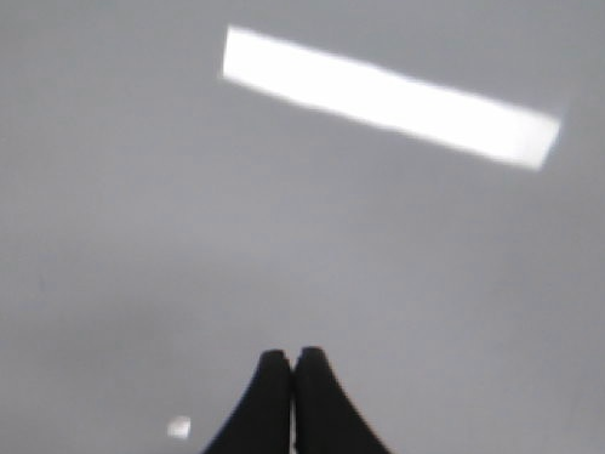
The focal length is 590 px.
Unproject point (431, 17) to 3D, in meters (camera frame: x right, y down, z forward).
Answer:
(0.043, -0.070, 0.202)

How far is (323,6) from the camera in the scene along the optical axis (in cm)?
20.0

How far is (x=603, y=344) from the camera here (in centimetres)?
18.8

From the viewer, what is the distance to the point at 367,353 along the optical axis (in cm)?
18.5

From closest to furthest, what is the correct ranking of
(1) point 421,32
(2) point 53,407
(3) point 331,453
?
(3) point 331,453, (2) point 53,407, (1) point 421,32

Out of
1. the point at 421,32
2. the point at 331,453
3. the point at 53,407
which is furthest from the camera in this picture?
the point at 421,32

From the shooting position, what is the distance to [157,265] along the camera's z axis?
18.3cm

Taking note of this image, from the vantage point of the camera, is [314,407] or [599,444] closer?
[314,407]

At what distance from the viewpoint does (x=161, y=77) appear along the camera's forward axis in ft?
0.632

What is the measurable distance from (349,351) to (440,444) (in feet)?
0.126

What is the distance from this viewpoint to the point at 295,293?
186 mm

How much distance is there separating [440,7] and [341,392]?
0.152m

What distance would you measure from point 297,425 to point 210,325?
0.099 m

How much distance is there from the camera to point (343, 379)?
0.602 feet

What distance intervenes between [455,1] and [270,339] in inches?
5.04

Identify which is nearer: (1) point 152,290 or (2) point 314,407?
(2) point 314,407

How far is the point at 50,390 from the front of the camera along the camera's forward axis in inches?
7.01

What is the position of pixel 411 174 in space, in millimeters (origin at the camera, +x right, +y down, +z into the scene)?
(35, -17, 194)

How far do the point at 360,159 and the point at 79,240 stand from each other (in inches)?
3.63

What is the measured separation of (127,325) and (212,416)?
0.038m

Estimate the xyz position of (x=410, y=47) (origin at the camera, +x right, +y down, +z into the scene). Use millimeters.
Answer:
(36, -60, 200)

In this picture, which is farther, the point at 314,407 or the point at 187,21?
the point at 187,21

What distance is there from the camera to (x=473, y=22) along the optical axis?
0.202 m
